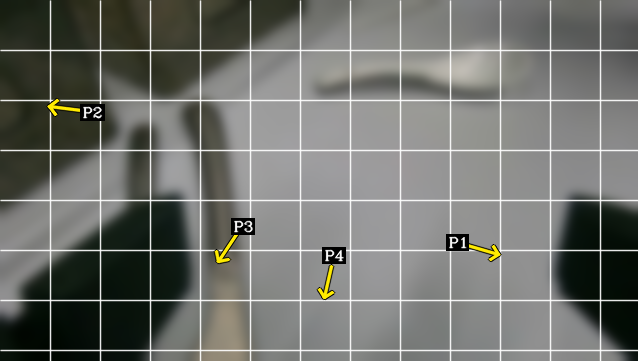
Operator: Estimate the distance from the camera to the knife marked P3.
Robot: approx. 6.3 in
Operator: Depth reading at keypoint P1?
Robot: approx. 6.6 in
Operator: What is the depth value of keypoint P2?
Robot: approx. 6.7 in
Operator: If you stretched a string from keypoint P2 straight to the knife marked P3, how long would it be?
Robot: approx. 4.0 in
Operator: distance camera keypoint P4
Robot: approx. 6.0 in
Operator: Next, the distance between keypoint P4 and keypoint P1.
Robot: approx. 3.2 in
